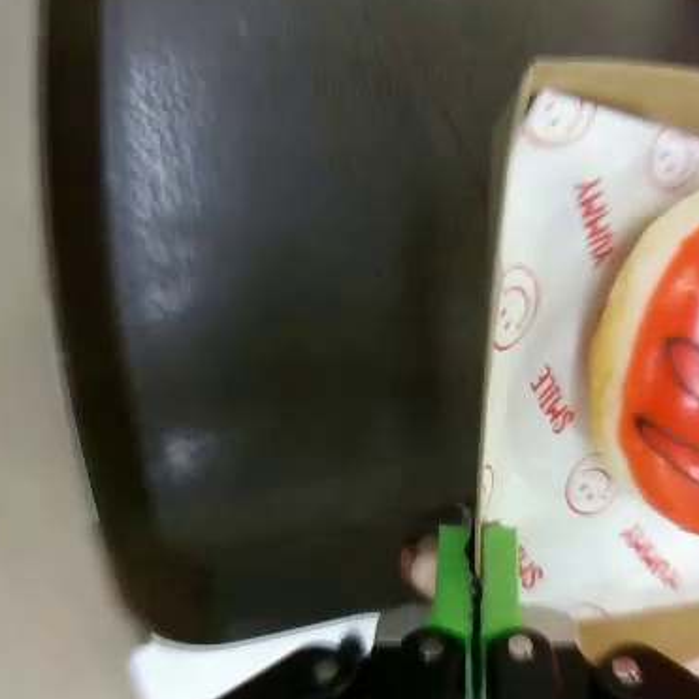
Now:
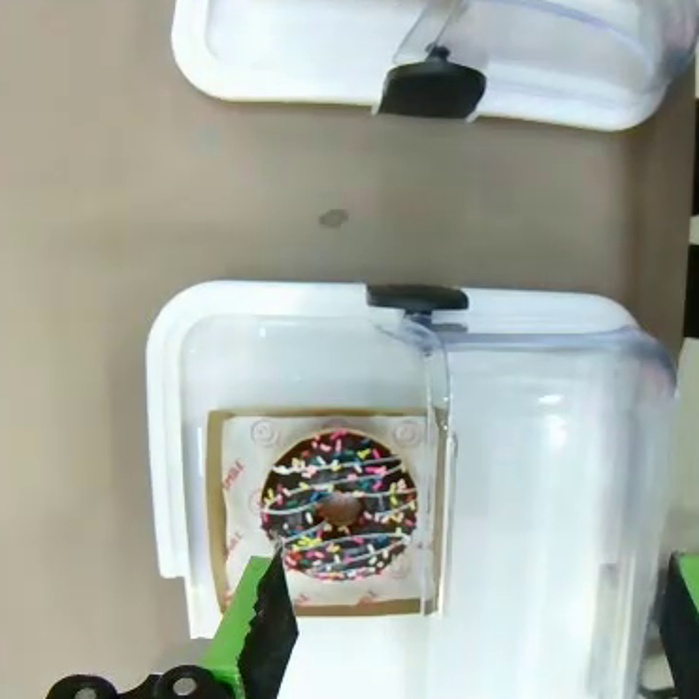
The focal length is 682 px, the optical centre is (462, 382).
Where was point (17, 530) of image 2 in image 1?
out of view
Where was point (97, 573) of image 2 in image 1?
[34, 537]
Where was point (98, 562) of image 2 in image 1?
[33, 525]
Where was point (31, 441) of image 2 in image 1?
out of view
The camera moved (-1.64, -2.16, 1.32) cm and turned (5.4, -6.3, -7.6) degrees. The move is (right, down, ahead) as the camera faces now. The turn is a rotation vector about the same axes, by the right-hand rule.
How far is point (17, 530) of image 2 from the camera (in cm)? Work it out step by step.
Same point in image 1: out of view, so can't triangulate
Depth by eye ≈ 38.5 cm
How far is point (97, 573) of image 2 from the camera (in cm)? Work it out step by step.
Same point in image 1: (34, 537)
Lens distortion: too large to triangulate
Depth by eye ≈ 40.1 cm
